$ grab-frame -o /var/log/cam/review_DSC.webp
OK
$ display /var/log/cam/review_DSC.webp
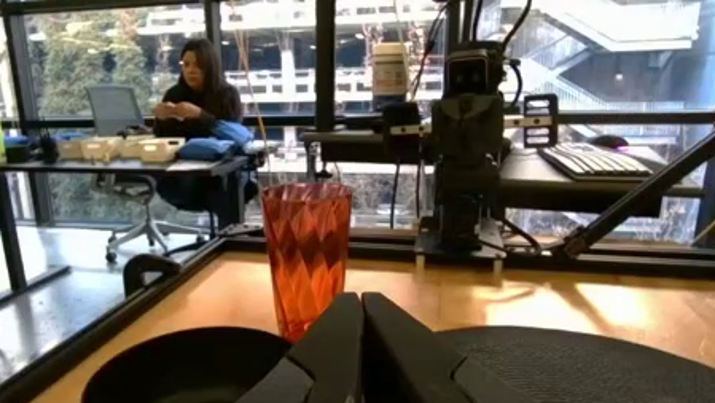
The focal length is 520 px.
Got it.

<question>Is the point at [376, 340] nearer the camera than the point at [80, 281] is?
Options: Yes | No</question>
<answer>Yes</answer>
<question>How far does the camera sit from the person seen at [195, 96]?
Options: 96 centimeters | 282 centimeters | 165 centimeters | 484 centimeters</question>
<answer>282 centimeters</answer>
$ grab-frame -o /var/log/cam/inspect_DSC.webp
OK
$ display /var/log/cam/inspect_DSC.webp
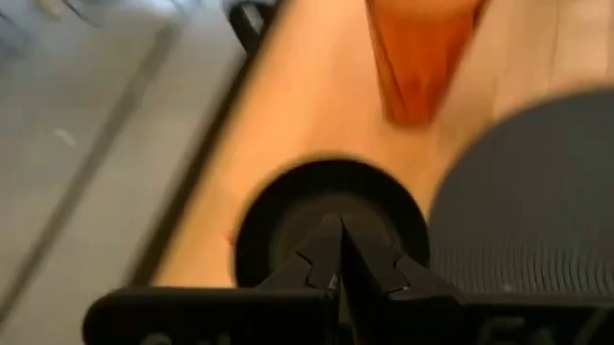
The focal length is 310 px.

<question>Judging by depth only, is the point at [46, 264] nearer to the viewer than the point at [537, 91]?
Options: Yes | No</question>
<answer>No</answer>
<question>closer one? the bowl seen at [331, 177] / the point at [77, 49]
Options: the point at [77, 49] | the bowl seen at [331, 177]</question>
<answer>the bowl seen at [331, 177]</answer>
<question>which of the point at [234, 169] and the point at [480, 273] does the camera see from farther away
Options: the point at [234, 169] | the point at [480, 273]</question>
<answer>the point at [234, 169]</answer>
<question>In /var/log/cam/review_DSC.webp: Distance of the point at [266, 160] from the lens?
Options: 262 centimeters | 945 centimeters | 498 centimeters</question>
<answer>262 centimeters</answer>
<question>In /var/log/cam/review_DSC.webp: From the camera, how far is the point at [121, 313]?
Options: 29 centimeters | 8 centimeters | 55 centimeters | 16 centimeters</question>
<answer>55 centimeters</answer>
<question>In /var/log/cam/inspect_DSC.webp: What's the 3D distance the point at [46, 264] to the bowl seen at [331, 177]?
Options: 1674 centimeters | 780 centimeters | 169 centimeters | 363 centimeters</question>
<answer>169 centimeters</answer>
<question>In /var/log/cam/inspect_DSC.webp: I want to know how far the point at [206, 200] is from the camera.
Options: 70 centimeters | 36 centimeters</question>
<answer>36 centimeters</answer>
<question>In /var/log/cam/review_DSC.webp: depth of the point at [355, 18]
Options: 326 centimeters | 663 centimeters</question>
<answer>326 centimeters</answer>
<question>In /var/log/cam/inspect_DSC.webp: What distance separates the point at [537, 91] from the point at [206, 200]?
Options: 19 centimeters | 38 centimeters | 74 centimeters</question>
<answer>38 centimeters</answer>
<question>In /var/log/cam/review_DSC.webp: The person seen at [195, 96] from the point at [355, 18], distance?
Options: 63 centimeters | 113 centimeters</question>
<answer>113 centimeters</answer>
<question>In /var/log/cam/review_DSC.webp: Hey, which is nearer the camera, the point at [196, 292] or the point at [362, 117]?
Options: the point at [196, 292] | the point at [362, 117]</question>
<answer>the point at [196, 292]</answer>
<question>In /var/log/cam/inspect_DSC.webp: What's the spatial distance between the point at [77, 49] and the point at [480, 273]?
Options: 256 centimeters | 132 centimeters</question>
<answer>256 centimeters</answer>
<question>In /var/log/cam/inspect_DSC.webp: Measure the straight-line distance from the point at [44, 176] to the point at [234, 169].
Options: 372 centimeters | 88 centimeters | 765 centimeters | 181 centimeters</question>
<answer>181 centimeters</answer>
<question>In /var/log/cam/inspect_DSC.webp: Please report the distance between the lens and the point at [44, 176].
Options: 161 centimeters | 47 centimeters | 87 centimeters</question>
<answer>161 centimeters</answer>
